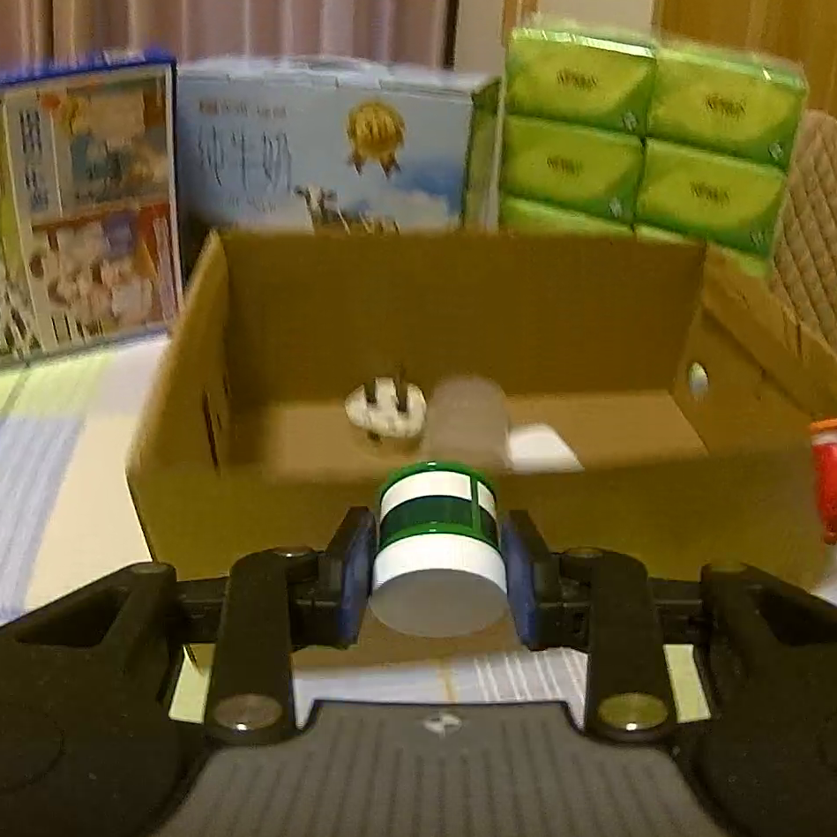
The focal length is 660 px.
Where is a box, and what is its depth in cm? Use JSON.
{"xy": [635, 511], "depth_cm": 24.0}
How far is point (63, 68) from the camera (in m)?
0.36
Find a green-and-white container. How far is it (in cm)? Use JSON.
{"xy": [438, 555], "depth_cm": 12.3}
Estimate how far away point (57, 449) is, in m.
0.38
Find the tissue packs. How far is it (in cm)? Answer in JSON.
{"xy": [658, 152], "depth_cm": 52.5}
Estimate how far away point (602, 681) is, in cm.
6.8
